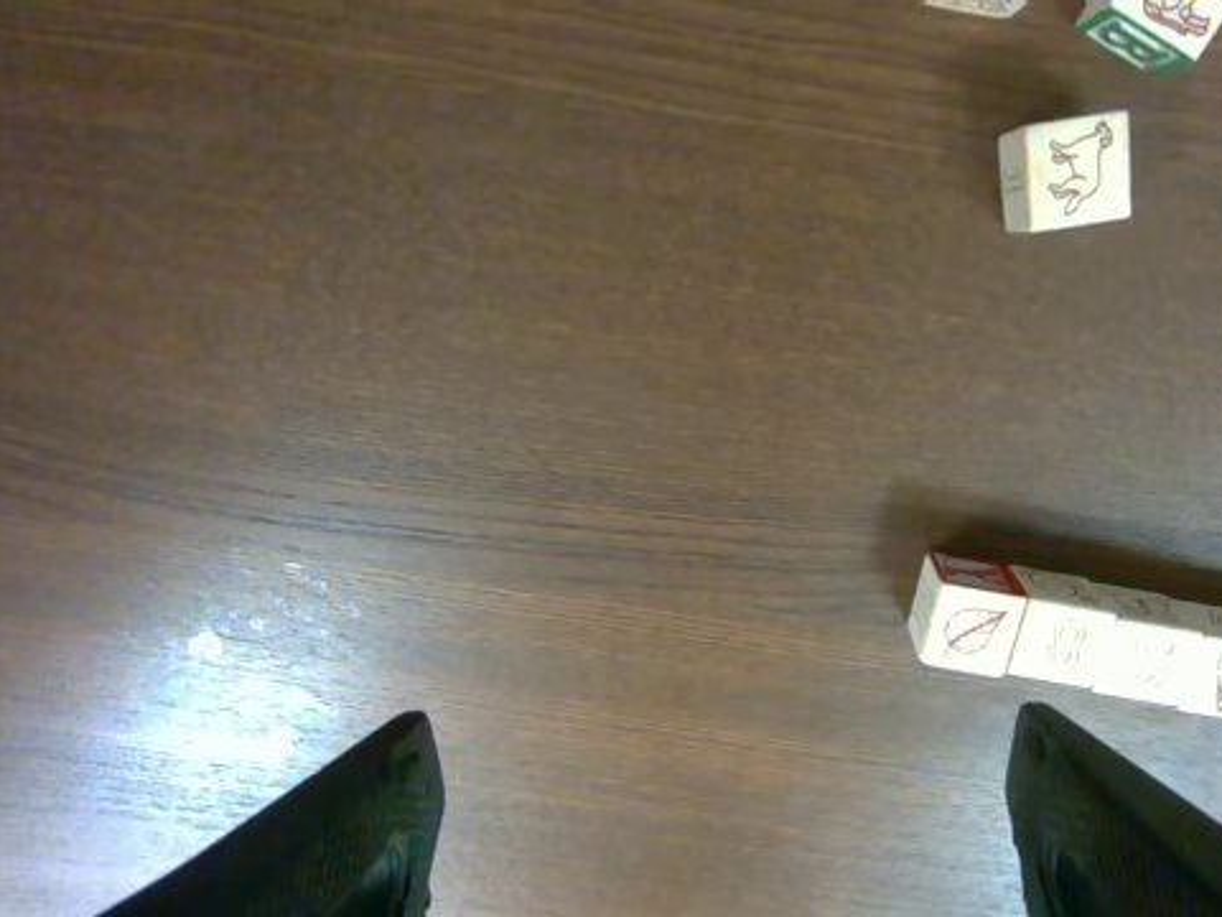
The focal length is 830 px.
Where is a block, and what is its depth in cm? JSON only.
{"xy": [1144, 47], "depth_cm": 23.7}
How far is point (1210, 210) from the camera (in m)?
0.27
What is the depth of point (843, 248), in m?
0.28
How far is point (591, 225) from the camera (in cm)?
28.0
